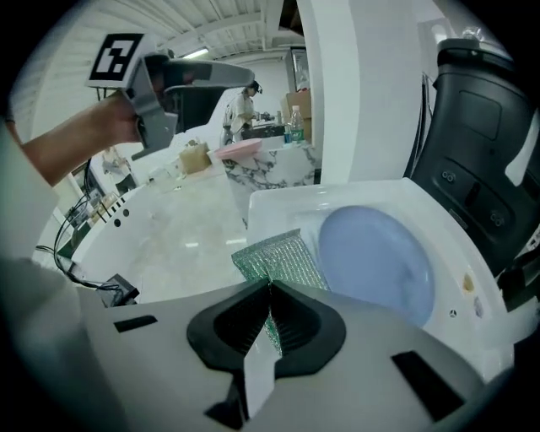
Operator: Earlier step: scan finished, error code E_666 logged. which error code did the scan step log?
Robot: E_666
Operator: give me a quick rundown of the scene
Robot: A gripper with black fingers is over a white work surface, with a shiny green textured item at its tips and a blue oval item beside it. A hand on the left holds up another gripper-like device with a black-and-white marker on it. Further back there's a marble-patterned block and a person in a dark cap in a bright white room.
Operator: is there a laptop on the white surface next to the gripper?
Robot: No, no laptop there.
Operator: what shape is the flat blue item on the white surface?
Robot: It looks like a smooth oval from this view.
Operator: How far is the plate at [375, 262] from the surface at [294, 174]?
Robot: 537 millimetres
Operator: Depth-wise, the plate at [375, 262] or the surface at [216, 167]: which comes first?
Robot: the plate at [375, 262]
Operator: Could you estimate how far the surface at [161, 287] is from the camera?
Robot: 912 millimetres
